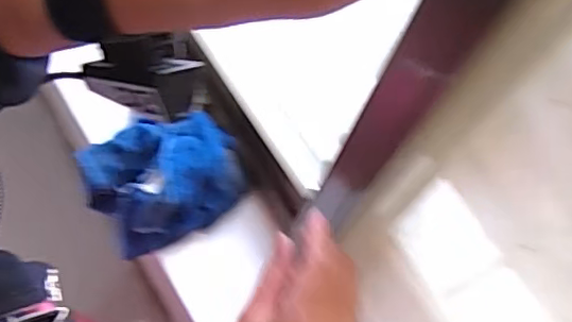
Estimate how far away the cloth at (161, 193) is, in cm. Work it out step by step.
Endpoints: (89, 206), (233, 143)
Physical span ~ 16.3 cm
Span in pixels = sqrt((233 - 89)**2 + (206 - 143)**2) = 157 px
Focal length ~ 610 px
Depth = focal length * physical span / span in pixels = 610 * 16.3 / 157 = 63.3 cm
